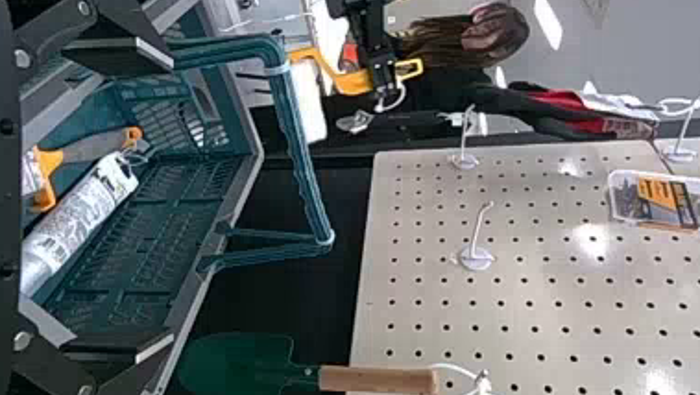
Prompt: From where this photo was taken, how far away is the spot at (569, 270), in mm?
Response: about 439 millimetres

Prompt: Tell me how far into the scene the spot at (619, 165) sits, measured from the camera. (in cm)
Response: about 54.3 centimetres

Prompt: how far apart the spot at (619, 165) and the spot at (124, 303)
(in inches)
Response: about 24.4 inches

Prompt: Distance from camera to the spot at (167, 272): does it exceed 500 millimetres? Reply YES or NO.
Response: NO

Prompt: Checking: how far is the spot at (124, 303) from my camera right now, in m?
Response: about 0.362 metres

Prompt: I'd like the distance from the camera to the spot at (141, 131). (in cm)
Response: about 49.1 centimetres

